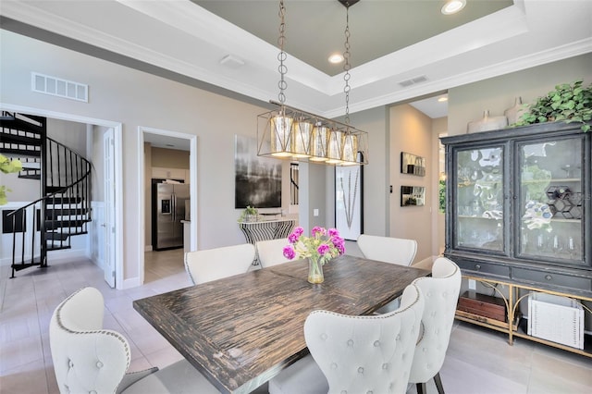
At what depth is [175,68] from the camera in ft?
8.80

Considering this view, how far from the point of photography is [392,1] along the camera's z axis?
2203mm

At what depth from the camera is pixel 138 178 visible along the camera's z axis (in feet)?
13.0

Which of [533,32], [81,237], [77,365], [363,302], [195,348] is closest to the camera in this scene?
[77,365]

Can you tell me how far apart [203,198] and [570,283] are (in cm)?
447

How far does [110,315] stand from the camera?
2980mm

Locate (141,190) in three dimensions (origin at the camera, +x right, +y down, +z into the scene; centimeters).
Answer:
(-230, -10, 400)

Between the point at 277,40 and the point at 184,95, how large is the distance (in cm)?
223

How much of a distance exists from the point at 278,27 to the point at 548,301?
3.51 m

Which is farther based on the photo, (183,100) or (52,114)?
(183,100)

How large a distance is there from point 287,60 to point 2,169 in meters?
2.61

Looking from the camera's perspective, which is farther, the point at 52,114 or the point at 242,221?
the point at 242,221

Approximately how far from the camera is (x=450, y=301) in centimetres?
141

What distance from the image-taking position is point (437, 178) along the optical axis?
558 cm

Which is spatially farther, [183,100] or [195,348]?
[183,100]

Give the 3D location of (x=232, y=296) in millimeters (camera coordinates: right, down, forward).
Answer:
(-385, 604, 1628)

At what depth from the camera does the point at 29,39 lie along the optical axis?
3.18 m

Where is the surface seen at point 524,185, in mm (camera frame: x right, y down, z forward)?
(2099, -106, 2469)

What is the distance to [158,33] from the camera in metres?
2.22

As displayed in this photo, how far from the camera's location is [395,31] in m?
2.61

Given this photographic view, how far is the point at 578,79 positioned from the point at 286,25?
2.70 meters

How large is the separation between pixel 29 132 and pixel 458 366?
23.2 feet

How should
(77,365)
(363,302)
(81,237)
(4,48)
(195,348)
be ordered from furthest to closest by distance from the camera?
1. (81,237)
2. (4,48)
3. (363,302)
4. (195,348)
5. (77,365)
